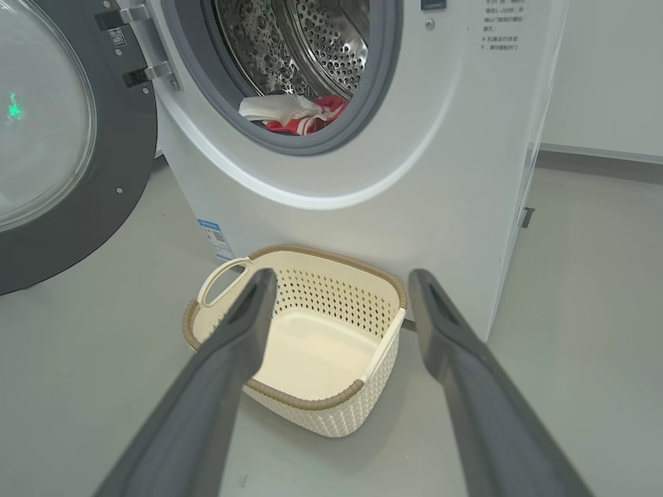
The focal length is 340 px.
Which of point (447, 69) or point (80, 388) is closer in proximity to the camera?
point (447, 69)

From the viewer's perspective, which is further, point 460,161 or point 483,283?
point 483,283

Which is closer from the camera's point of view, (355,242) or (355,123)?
(355,123)

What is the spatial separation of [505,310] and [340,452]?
37.6cm

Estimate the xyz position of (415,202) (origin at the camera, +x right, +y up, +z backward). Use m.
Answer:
(0.101, 0.057, -0.420)

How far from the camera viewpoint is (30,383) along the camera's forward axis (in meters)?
0.612

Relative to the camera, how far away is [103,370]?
2.017 feet

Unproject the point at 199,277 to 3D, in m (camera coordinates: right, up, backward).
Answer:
(-0.315, -0.068, -0.786)

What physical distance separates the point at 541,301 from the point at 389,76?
481 millimetres

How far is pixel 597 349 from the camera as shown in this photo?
51.0 cm

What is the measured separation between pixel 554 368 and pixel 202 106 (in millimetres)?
677

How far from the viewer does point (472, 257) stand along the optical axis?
0.427m

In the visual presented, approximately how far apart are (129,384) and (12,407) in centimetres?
23.3

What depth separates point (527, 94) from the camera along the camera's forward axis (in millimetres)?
298

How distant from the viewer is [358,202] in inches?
18.28

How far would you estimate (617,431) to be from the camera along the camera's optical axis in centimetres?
41.5

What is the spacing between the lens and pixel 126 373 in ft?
1.973
